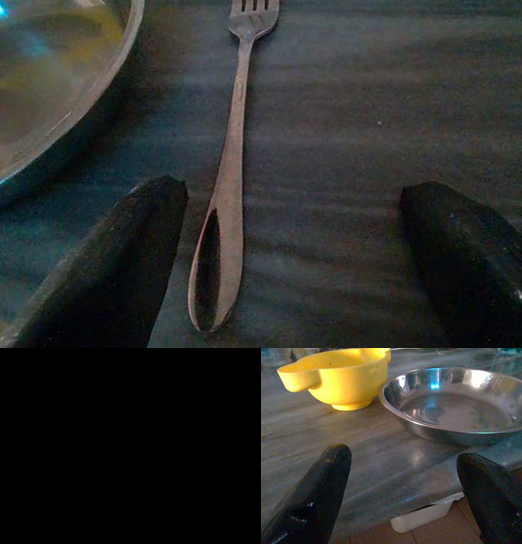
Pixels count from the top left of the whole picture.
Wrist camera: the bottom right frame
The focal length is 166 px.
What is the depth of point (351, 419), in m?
0.19
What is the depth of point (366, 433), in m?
0.17
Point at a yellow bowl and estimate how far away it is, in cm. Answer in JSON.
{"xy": [340, 381], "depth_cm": 16.2}
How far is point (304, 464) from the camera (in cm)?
13.7
